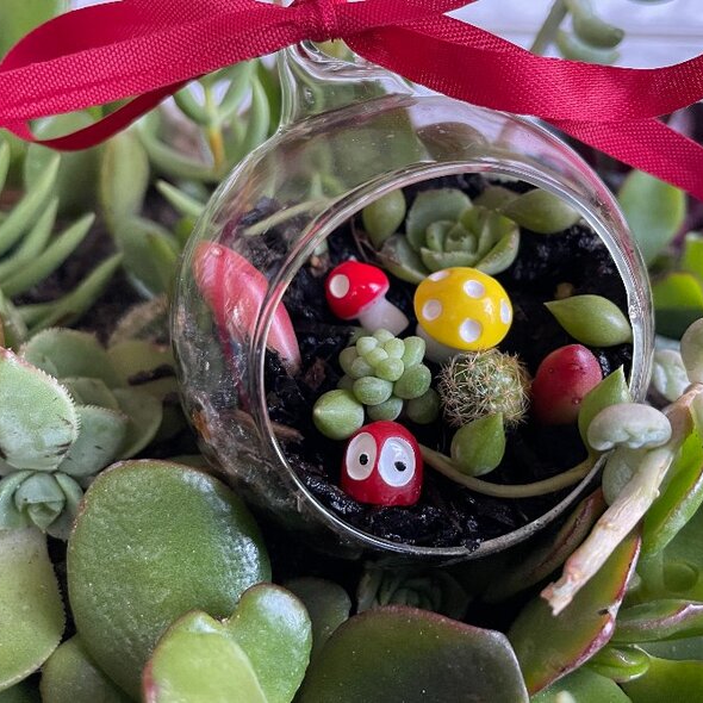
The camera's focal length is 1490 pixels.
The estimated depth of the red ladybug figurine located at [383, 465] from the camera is 25.8cm.
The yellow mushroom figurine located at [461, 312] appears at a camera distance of 26.7cm.
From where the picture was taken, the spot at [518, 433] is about 27.6cm away.
